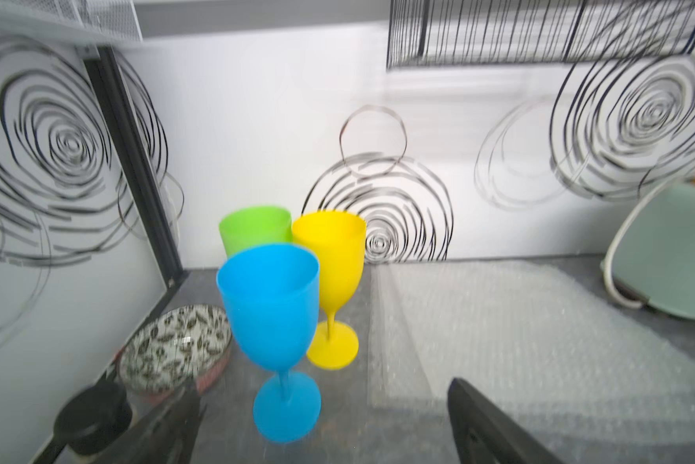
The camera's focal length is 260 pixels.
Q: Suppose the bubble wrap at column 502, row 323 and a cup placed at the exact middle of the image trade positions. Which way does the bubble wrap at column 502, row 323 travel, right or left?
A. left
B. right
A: A
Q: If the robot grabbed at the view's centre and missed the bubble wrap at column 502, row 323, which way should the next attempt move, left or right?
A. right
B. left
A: A
